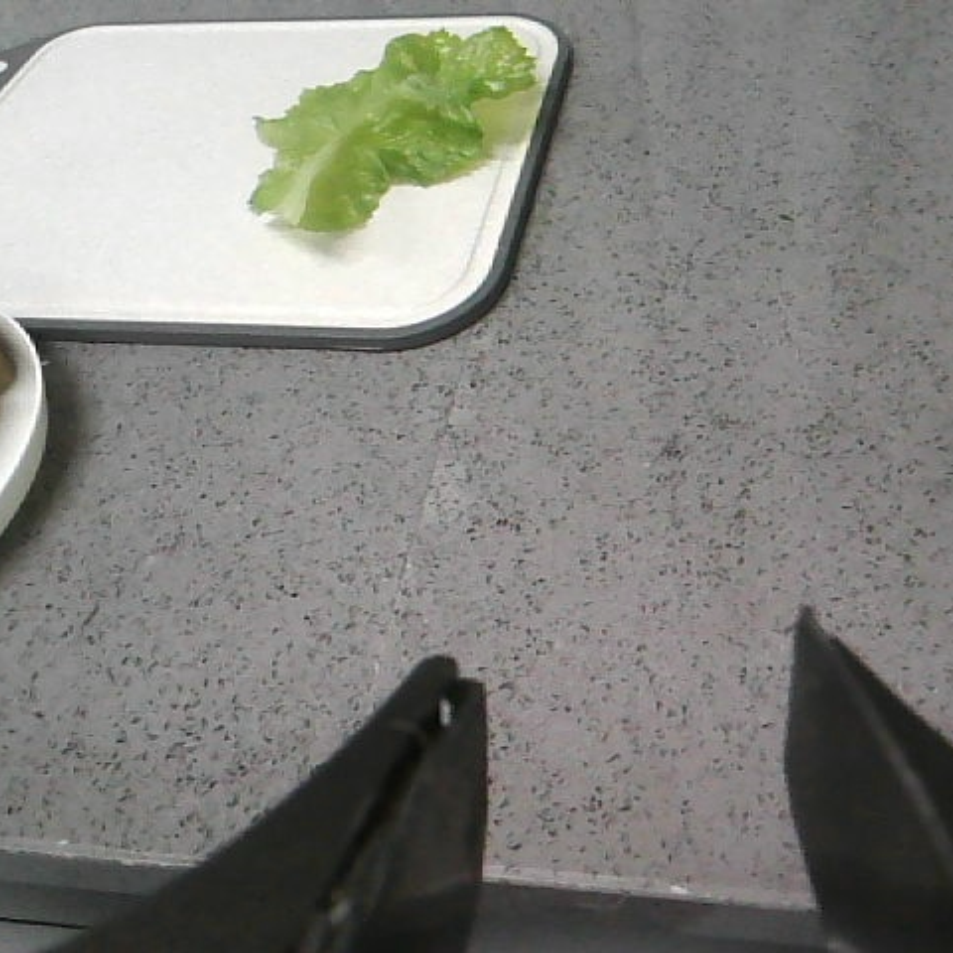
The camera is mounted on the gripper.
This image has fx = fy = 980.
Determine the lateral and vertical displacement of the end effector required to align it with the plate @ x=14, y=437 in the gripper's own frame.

22.3 cm left / 5.0 cm down

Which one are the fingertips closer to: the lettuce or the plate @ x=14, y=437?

plate

